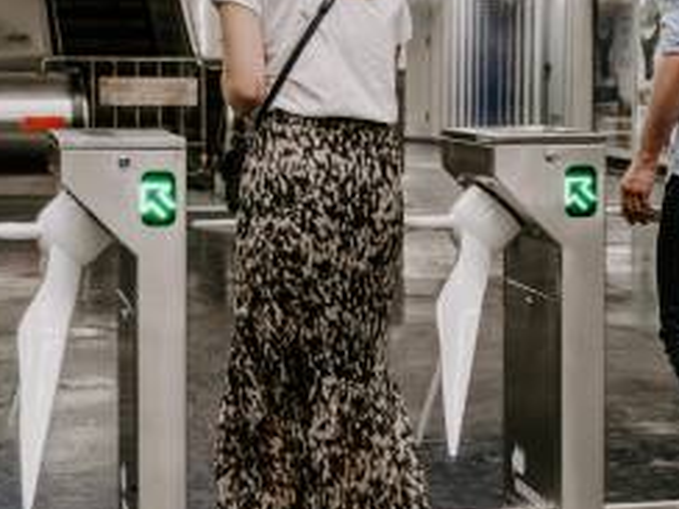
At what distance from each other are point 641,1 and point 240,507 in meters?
15.4

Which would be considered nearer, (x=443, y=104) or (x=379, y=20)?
(x=379, y=20)

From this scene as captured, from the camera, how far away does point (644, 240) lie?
11.6m

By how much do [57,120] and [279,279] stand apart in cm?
1158

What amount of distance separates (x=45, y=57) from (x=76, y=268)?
12.5m

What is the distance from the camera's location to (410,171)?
18.5 meters

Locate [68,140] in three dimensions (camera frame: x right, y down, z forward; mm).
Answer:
(-521, -220, 3591)

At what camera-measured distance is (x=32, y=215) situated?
40.0 ft

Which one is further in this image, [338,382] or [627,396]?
[627,396]

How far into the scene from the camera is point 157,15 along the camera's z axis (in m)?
17.5

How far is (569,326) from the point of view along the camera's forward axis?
151 inches

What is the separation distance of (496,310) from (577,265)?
4.63 meters

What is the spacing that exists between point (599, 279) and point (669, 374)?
2977 mm

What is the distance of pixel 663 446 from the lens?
5.44m

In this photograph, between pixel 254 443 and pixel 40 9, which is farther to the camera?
pixel 40 9

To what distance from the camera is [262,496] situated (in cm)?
360

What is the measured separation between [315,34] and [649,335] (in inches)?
176

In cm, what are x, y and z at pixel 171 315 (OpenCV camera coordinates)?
(-33, 12, 362)

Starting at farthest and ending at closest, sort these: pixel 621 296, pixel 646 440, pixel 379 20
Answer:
pixel 621 296 → pixel 646 440 → pixel 379 20

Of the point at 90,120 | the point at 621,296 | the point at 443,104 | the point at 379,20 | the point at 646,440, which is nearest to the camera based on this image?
the point at 379,20

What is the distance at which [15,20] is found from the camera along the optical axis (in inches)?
669

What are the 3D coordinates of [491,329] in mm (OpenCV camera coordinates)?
(650, 322, 7905)

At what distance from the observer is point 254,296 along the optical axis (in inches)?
139
